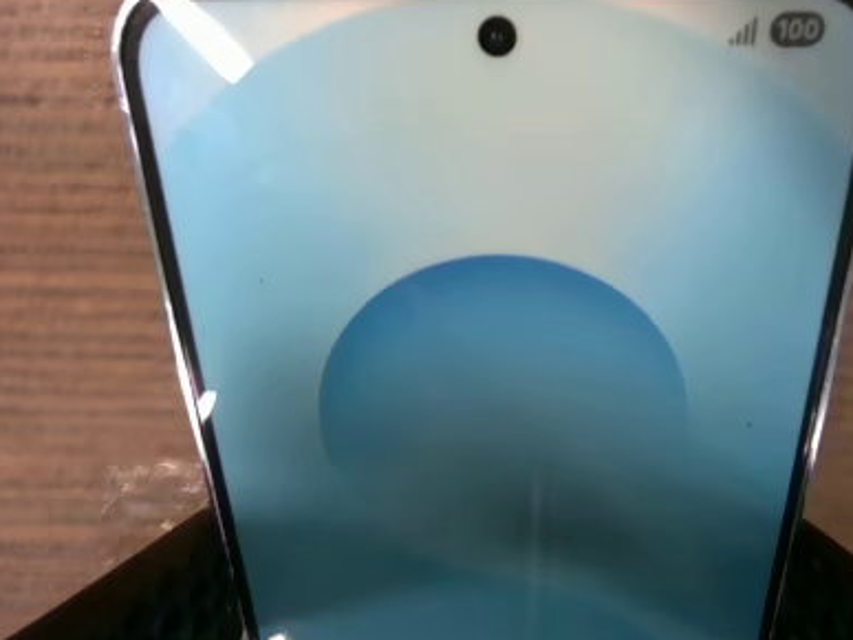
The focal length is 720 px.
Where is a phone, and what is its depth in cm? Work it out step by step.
Pixel: (510, 175)
Edge pixels: (173, 332), (836, 332)
Apparent size = 836 - 173 = 663 px
Real size ≈ 7.1 cm
Depth = focal length · real size / apparent size = 720 · 7.1 / 663 = 7.7 cm
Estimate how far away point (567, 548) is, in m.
0.088
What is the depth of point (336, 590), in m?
0.091
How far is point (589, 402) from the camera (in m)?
0.080
